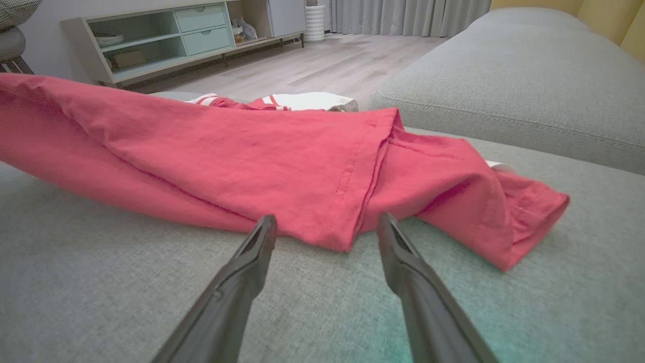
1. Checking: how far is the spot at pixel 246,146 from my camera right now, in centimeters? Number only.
17
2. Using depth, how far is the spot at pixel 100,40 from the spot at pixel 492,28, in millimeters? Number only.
2086
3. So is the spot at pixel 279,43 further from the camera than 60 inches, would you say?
yes
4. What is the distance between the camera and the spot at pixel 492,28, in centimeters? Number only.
85
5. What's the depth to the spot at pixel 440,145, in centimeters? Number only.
16
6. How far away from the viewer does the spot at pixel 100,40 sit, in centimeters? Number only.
144
